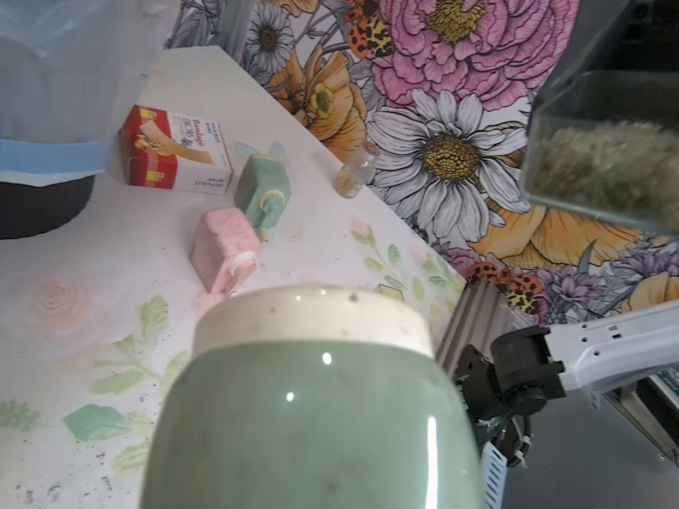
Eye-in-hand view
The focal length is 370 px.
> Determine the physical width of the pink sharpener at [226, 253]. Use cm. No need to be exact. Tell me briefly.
The pink sharpener at [226, 253] measures 9 centimetres across.
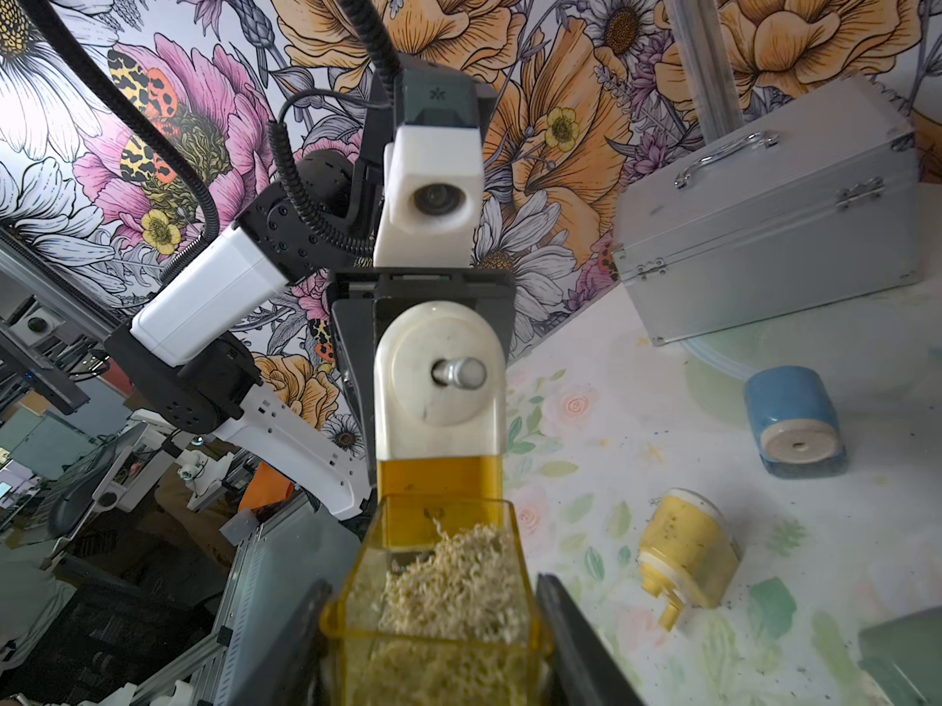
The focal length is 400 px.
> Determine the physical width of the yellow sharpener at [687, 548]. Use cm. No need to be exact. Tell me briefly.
The yellow sharpener at [687, 548] measures 8 centimetres across.
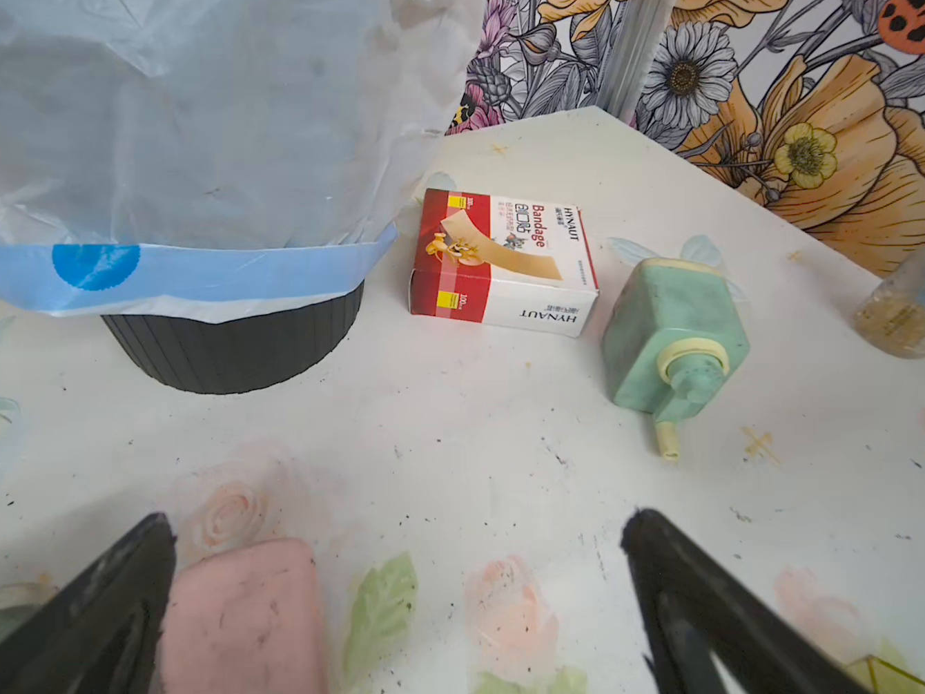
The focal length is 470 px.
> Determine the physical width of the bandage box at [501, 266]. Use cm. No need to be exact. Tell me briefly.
The bandage box at [501, 266] measures 13 centimetres across.
